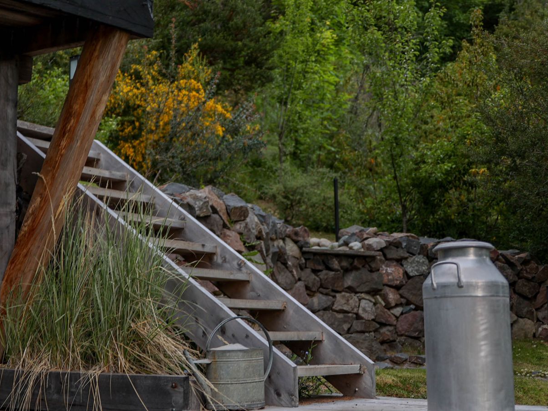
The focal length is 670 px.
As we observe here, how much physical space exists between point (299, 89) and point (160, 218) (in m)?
12.0

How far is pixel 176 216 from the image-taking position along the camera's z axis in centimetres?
535

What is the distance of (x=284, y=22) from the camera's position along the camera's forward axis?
51.5ft

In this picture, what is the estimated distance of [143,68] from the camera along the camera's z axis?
1089 centimetres

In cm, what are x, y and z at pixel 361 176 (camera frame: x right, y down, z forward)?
(169, -55, 1295)

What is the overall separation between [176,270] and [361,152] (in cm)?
978

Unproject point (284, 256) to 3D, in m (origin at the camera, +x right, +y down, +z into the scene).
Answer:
(0.12, 0.61, 7.98)

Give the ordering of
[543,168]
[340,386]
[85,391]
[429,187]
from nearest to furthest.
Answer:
[85,391], [340,386], [543,168], [429,187]

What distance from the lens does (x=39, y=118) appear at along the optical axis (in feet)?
28.1

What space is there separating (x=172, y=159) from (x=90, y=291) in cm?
544

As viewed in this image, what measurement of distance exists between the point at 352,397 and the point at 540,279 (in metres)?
6.65

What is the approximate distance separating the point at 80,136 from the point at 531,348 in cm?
727

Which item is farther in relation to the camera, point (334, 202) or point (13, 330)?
point (334, 202)

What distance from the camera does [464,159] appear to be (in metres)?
11.0

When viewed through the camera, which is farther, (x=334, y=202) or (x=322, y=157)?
(x=322, y=157)

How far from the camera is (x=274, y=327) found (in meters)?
4.75

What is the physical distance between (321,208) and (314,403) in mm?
7854

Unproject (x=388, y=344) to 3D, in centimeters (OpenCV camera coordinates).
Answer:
(153, 186, 899)

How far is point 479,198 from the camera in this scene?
10.8 m

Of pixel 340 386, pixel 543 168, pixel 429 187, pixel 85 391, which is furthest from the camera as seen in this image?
pixel 429 187

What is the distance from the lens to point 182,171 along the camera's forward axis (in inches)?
367

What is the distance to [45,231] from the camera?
407 cm
